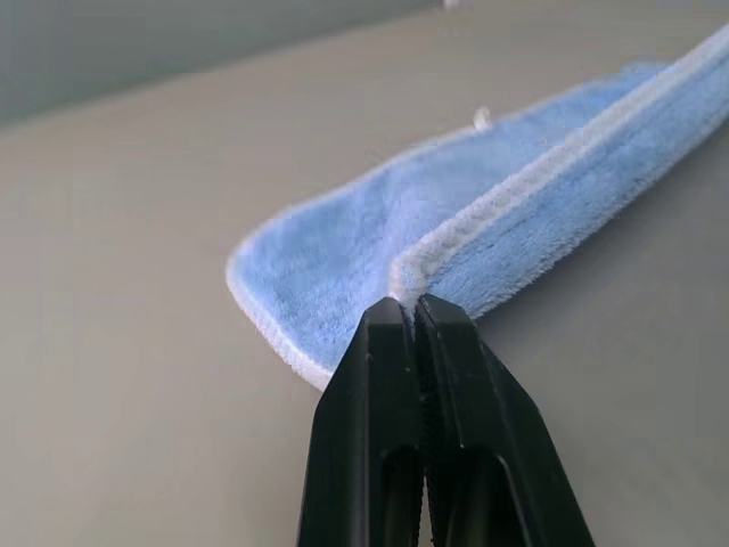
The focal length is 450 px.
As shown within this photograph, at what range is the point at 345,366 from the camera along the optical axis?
0.07 metres

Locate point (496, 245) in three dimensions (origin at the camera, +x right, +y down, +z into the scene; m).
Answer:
(0.033, -0.007, 0.112)

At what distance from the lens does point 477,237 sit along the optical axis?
108mm

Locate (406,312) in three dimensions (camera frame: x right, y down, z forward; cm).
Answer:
(0.8, 0.8, 9.2)

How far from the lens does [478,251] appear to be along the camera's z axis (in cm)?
10.9

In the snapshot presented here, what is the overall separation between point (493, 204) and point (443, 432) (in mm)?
69

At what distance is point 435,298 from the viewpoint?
0.09 meters

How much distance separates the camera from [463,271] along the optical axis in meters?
0.11

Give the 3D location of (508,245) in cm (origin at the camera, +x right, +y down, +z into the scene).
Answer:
(3.7, -0.8, 11.6)

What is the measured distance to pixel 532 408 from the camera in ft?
0.21

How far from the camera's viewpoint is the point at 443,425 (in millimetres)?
63

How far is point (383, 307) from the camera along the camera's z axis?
0.09 meters

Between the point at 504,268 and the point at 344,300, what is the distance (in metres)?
0.06

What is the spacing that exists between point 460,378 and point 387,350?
13 millimetres

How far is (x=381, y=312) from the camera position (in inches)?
3.44
